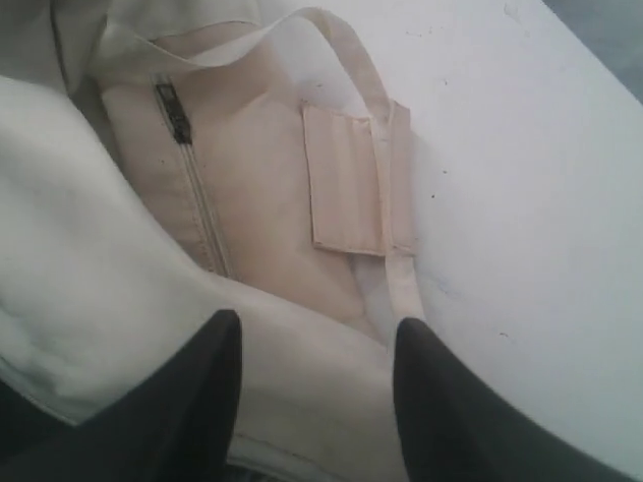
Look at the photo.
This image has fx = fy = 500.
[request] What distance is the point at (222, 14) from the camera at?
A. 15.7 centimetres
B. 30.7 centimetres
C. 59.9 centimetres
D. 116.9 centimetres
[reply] B
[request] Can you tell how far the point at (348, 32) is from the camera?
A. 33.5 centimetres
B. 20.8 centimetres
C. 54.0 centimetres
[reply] A
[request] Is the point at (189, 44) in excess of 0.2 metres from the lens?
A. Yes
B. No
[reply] A
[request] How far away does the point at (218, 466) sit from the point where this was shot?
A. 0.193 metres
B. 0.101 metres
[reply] B
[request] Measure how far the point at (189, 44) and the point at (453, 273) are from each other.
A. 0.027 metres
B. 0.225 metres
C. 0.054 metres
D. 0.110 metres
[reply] B
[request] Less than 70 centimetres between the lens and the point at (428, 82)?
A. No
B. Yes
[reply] B
